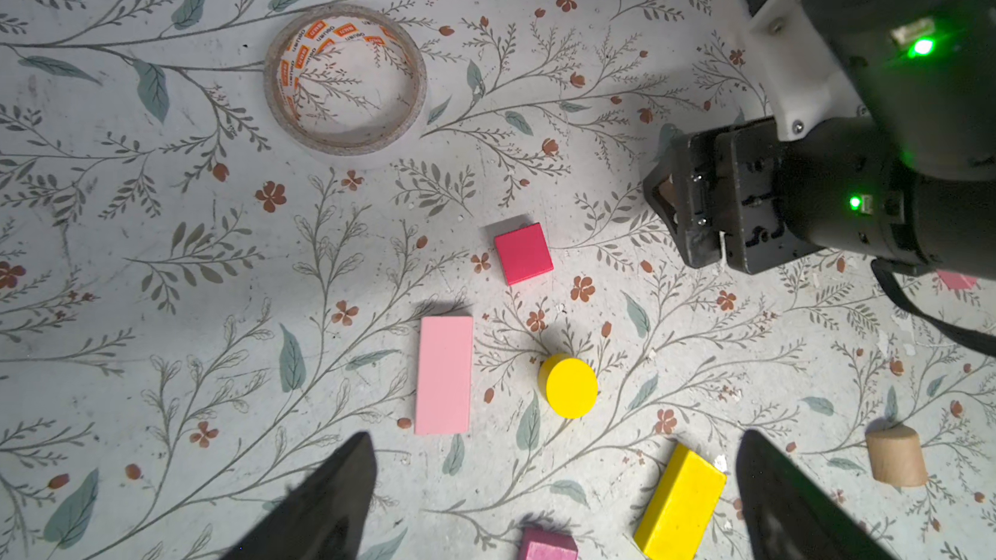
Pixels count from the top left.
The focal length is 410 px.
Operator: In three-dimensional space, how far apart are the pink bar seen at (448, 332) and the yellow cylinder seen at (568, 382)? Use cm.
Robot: 7.3 cm.
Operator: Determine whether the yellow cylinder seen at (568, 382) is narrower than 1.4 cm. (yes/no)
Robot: No.
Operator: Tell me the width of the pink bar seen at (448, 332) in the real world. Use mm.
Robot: 29 mm.
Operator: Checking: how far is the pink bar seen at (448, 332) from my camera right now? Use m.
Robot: 0.233 m.
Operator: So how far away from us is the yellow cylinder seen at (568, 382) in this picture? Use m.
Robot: 0.226 m.
